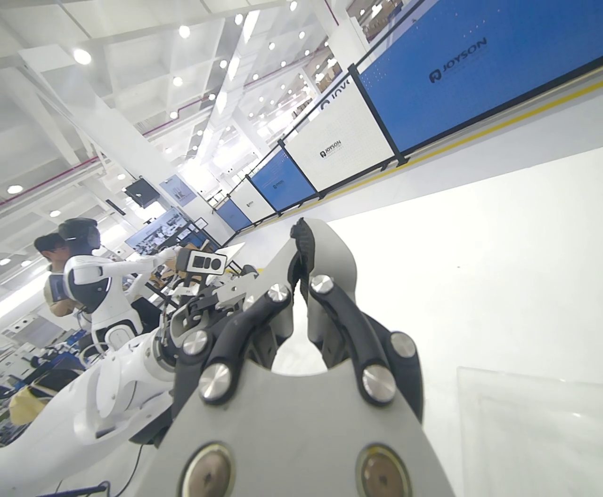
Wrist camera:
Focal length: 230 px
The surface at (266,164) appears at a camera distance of 336 centimetres.
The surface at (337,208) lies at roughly 248 centimetres from the camera.
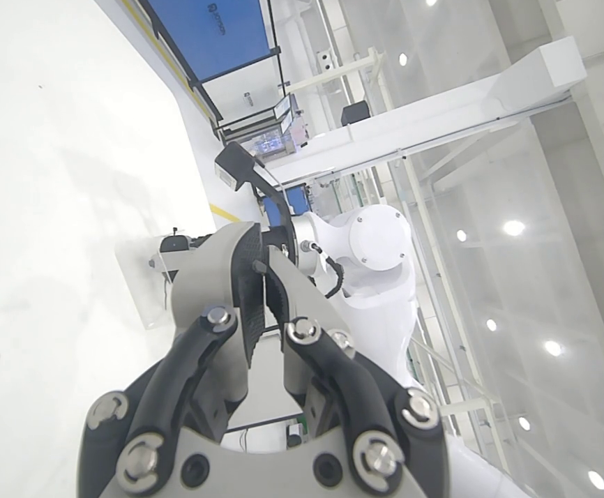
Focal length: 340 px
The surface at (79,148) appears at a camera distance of 29 centimetres.
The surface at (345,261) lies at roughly 37 centimetres from the camera.
